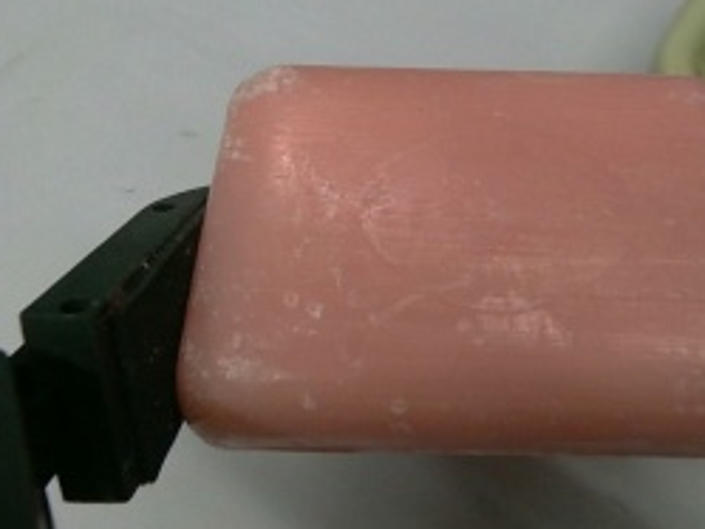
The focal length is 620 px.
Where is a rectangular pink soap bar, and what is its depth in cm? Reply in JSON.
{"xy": [496, 281], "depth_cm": 7.1}
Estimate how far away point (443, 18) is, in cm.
19.0
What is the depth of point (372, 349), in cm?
6.7
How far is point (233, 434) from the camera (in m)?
0.07
